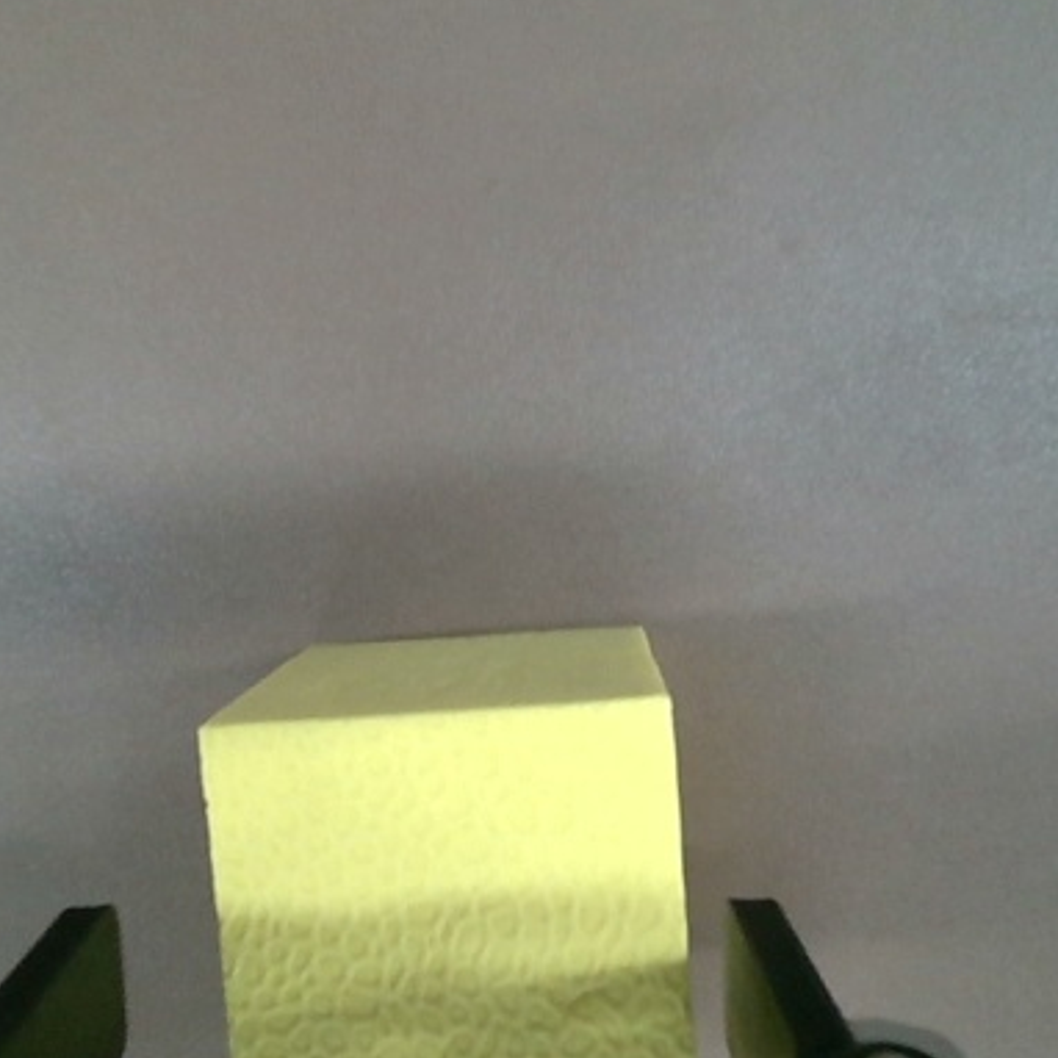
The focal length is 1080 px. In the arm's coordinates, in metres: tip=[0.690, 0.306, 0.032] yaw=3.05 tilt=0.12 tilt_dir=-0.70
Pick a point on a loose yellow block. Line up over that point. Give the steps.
Loose yellow block: pixel (450, 965)
Where the gripper would land: (423, 926)
Gap right in the image ≈ 0.007 m
Gap up in the image ≈ 0.007 m, ignoring height (the point only appears below the landing spot because of the viewpoint)
Image right, in the arm's axes = (cos(yaw), sin(yaw)) = (cos(3.05), sin(3.05)) = (-0.996, 0.091)
Image up, in the arm's axes = (-sin(yaw), cos(yaw)) = (-0.091, -0.996)
Move = gap right × image right + gap up × image up = 0.007 × (-0.996, 0.091) + 0.007 × (-0.091, -0.996) = (-0.008, -0.006) m
New position = tip + move = (0.690, 0.306) + (-0.008, -0.006) = (0.682, 0.300) m
Length of the move = √((-0.008)² + (-0.006)²) = 0.010 m
Lined up already (within 0.02 m)? 0.010 < 0.02, so yes
